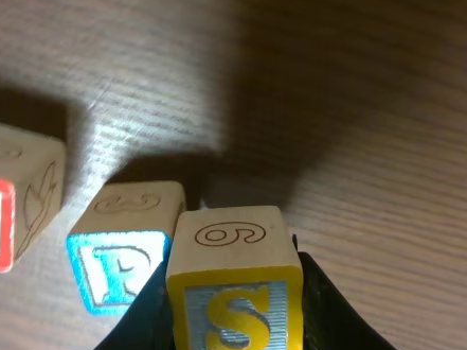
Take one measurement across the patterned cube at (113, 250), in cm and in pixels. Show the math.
Actual size ≈ 4.2 cm
Edge pixels: (82, 295), (163, 181)
Size in pixels = √((163 - 82)² + (295 - 181)²) = 140 px
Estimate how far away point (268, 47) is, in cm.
10.1
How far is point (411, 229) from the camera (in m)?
0.126
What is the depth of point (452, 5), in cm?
9.6
